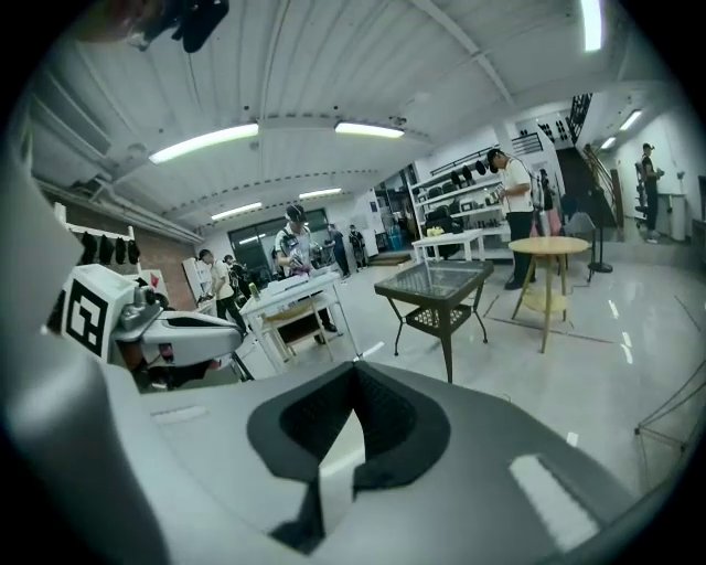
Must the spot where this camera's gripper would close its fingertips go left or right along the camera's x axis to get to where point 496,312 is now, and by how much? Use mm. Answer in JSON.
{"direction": "right", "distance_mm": 1432}

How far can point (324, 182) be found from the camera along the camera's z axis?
3925mm

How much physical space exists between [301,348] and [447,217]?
10.238 ft

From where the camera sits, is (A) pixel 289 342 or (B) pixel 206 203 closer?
(A) pixel 289 342

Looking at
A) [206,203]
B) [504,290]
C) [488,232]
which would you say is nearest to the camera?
[504,290]

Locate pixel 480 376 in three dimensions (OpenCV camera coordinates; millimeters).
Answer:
(827, 637, 850)

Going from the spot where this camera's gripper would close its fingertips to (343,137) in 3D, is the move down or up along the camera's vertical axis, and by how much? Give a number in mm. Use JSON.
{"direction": "up", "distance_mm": 2539}

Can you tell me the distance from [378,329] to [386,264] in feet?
11.215

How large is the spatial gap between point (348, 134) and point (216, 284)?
3325 millimetres

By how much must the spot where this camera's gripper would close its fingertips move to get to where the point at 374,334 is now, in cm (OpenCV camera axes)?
(22.2, 54.1, 164.0)

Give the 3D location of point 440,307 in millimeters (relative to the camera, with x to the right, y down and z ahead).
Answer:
(405, 128, 728)

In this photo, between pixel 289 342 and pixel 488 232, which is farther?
pixel 488 232

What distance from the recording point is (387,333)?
1.690 meters

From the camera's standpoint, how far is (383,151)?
10.525ft

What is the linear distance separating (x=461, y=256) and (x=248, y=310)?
3384 mm

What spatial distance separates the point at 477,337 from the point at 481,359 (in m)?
0.266

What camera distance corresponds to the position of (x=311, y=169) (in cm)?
328.1

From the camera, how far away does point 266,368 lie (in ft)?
5.197

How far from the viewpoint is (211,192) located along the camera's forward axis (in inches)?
99.23

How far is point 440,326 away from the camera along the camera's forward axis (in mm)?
877

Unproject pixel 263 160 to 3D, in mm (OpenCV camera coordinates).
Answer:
(-1598, -2090, 2325)

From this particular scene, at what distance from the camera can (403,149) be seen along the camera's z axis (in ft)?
10.510

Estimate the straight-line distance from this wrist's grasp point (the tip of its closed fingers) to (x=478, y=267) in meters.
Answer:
1.123

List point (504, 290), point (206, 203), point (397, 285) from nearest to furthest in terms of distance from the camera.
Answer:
point (397, 285)
point (504, 290)
point (206, 203)

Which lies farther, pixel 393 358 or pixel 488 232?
pixel 488 232

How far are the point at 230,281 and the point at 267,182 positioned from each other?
7.734 ft

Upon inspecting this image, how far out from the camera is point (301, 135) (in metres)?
2.019
